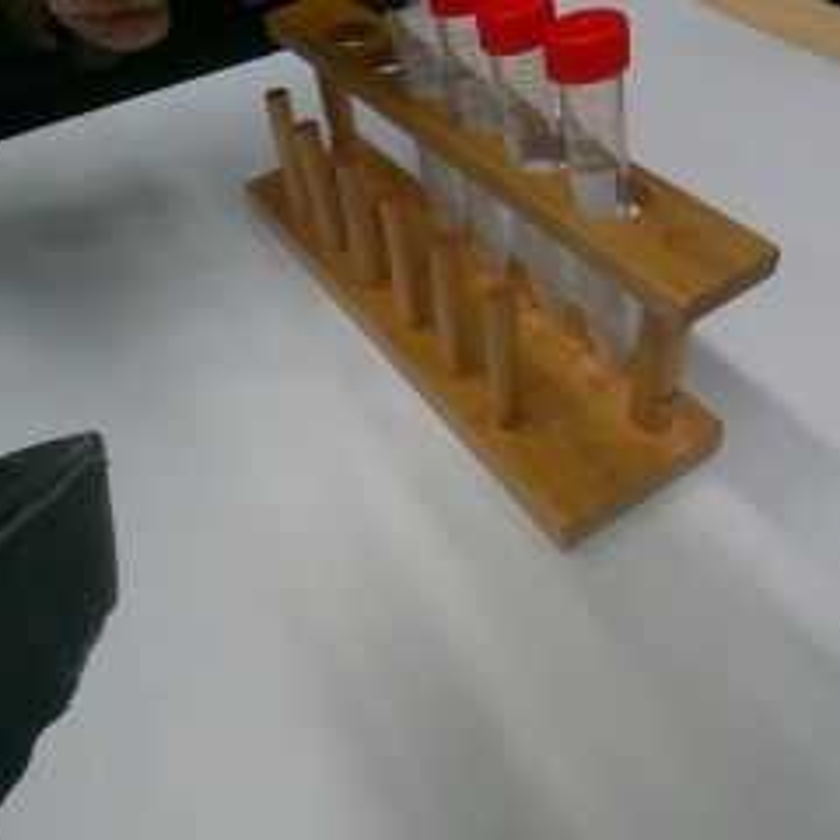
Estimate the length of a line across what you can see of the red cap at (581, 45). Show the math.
Actual span: about 1.9 cm
Edge pixels: (547, 45), (628, 45)
Span in pixels = 628 - 547 = 81 px
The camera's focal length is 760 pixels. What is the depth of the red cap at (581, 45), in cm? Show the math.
Depth = focal length * actual span / span in pixels = 760 * 1.9 / 81 = 17.8 cm
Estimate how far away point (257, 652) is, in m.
0.230
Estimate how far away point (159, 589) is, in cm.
24.7
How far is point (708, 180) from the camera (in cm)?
35.9
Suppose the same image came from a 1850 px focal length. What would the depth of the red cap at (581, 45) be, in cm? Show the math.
Depth = focal length * actual span / span in pixels = 1850 * 1.9 / 81 = 43.4 cm
